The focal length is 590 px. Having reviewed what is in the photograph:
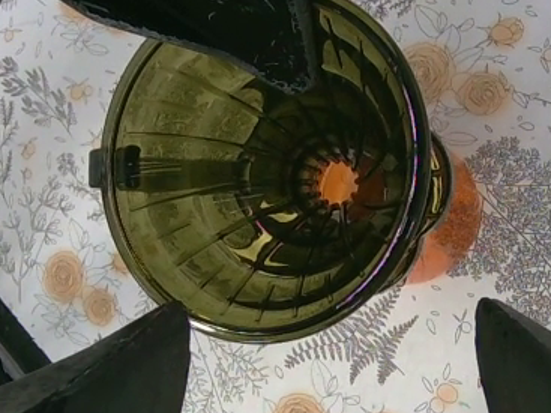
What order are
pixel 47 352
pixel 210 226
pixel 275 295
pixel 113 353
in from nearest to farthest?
1. pixel 113 353
2. pixel 275 295
3. pixel 210 226
4. pixel 47 352

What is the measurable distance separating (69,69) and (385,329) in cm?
31.7

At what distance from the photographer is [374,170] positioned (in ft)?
0.728

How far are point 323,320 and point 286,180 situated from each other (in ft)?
0.285

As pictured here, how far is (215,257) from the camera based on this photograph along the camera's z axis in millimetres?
211

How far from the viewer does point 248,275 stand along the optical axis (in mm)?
207

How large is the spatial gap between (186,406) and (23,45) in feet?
1.044

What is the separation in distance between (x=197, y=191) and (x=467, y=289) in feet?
0.645

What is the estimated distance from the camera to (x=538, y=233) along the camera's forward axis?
12.98 inches

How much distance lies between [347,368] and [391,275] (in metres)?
0.223

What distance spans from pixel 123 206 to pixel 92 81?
305 mm

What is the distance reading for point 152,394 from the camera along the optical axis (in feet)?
0.388

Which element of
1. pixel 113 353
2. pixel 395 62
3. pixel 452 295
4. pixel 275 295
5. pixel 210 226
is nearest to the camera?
pixel 113 353

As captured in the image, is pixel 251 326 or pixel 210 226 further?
pixel 210 226

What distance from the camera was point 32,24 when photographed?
504 millimetres

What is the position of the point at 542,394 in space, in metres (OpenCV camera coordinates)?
(0.046, 0.032, 0.095)

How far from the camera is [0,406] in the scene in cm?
8.4

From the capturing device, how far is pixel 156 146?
0.206m

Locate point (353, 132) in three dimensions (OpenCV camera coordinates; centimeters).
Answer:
(2.9, -2.7, 22.0)

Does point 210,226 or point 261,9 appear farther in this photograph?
point 210,226

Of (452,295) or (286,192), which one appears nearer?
(286,192)

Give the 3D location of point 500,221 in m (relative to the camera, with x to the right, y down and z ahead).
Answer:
(0.134, 0.009, 0.339)

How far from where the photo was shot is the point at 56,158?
0.480m
